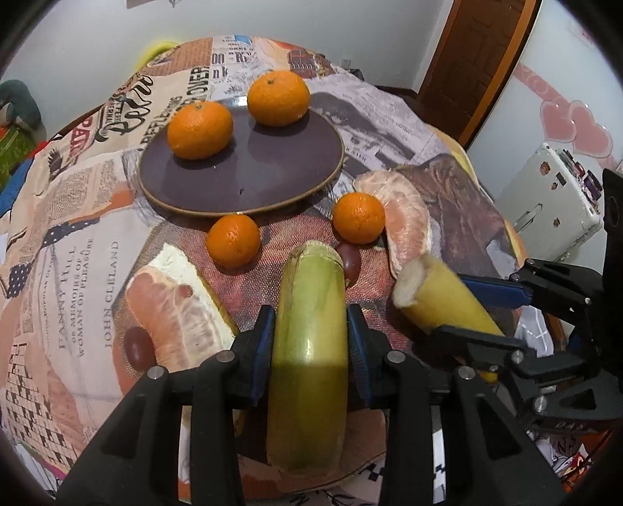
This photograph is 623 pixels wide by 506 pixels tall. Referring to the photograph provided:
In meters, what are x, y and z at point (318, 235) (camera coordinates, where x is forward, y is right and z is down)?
(0.166, 0.004, -0.011)

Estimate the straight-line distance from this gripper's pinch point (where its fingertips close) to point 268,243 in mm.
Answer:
56

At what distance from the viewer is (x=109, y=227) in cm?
14.0

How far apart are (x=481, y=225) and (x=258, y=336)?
26.9cm

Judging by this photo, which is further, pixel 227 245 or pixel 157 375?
pixel 227 245

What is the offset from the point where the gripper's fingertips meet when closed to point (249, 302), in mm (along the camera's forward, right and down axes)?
(3, -36, -5)

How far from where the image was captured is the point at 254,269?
0.480 feet

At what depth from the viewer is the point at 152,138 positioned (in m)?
0.186

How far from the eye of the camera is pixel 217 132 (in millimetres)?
176

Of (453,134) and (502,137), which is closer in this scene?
(502,137)

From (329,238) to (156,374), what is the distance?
13.5 centimetres

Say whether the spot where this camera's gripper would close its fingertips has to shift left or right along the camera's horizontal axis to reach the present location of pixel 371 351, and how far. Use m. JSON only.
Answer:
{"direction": "right", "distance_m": 0.022}

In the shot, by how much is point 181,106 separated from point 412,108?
2128mm

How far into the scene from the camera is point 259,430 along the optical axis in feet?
0.314

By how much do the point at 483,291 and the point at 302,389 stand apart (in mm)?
119

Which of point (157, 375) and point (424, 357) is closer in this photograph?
point (157, 375)

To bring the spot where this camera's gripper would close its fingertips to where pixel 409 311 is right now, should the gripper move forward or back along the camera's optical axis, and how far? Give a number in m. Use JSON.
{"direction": "back", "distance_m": 0.019}

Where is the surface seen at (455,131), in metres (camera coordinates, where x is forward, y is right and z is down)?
(1.612, 1.237, -1.038)

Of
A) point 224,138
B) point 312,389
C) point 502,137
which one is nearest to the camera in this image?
point 312,389

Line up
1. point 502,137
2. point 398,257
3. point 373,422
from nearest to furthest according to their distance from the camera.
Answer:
point 373,422 → point 398,257 → point 502,137

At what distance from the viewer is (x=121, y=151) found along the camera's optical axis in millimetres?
184

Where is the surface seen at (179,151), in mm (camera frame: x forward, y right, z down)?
(173, -116, -87)

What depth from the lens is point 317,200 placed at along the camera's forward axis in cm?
18.4

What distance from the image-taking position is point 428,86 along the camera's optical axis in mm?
1648

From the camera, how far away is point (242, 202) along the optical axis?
17.0cm

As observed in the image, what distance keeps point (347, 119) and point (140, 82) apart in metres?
0.430

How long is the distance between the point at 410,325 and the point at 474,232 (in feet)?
0.527
